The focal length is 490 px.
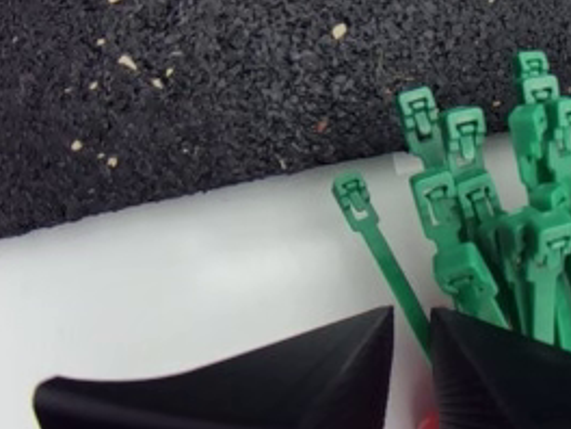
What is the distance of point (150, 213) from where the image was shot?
15.5 cm

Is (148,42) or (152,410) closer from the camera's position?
(152,410)

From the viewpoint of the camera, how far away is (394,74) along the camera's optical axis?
14.3cm

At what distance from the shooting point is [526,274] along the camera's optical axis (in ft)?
0.28

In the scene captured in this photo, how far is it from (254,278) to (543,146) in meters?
0.10

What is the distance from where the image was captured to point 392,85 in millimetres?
144

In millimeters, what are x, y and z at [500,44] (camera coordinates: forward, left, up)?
(143, -69, 56)

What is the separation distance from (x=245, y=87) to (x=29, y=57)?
7.2 centimetres

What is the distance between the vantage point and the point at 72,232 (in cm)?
15.4

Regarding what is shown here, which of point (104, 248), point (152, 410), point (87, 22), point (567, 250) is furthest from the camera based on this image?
point (104, 248)

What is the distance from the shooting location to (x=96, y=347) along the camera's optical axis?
0.535 ft

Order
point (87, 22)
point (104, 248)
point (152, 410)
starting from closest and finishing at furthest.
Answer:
point (152, 410) < point (87, 22) < point (104, 248)

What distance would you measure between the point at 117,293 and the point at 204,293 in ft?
0.10

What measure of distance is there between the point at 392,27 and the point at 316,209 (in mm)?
62

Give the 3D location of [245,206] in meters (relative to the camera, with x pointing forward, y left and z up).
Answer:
(0.157, 0.013, 0.002)

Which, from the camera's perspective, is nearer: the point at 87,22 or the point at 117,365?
the point at 87,22

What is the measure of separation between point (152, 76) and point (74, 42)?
0.03 meters

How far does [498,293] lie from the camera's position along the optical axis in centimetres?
9.2

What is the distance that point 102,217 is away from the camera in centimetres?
15.4

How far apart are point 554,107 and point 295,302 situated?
109mm

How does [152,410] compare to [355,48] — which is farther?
[355,48]

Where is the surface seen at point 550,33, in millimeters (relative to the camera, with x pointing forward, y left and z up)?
(143, -89, 63)

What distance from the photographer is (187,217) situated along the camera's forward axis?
0.16 meters
